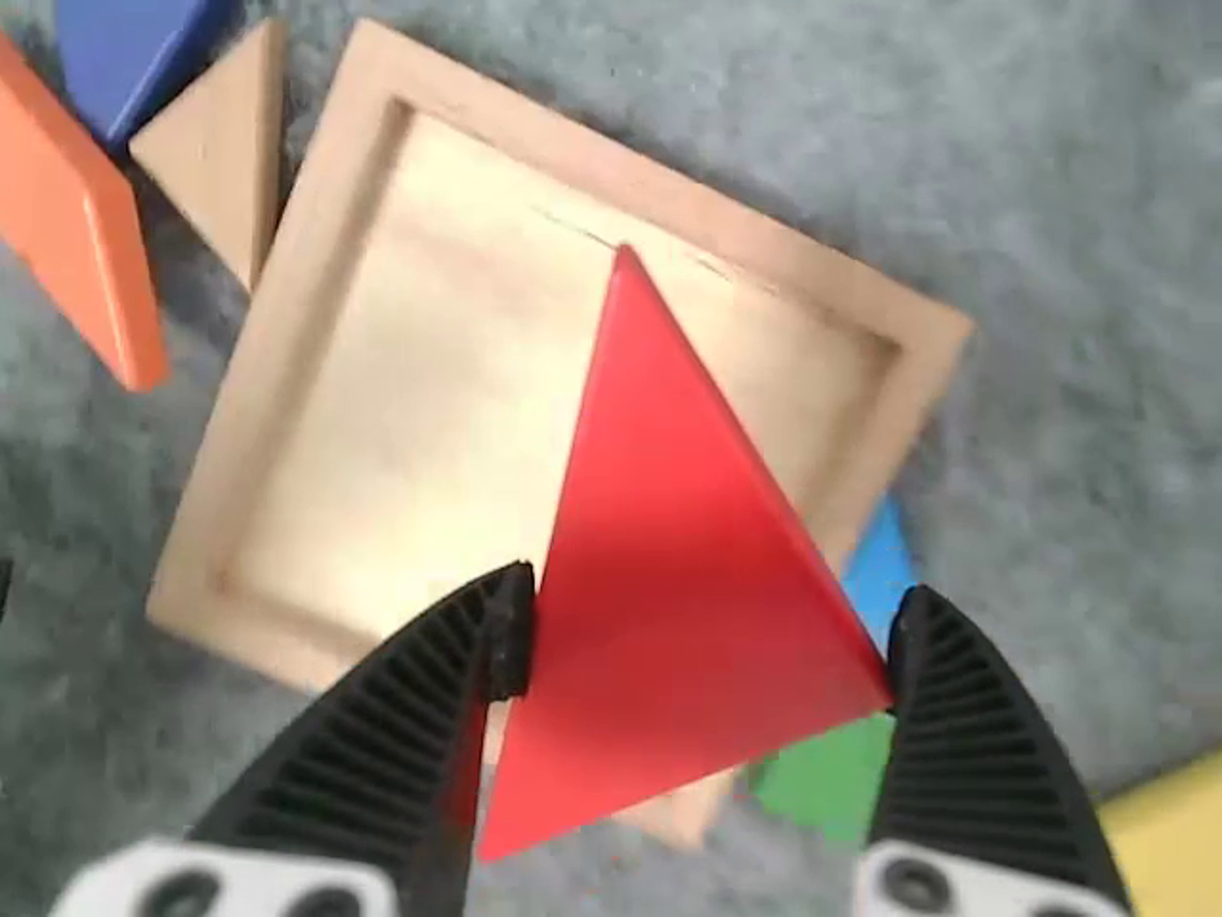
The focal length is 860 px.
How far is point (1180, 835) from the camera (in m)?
0.18
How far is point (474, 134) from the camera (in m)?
0.16
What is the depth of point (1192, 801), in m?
0.18
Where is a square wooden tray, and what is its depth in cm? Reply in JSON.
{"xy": [283, 365], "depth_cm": 17.2}
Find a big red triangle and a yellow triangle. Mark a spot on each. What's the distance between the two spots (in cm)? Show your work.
Big red triangle: pixel (678, 575), depth: about 10.7 cm
Yellow triangle: pixel (1169, 841), depth: about 18.4 cm
Offset across the image: about 12.8 cm
Depth offset = 18.4 - 10.7 = 7.7 cm
Distance = sqrt(offset across the image^2 + depth offset^2) = sqrt(12.8^2 + 7.7^2) = 14.9 cm
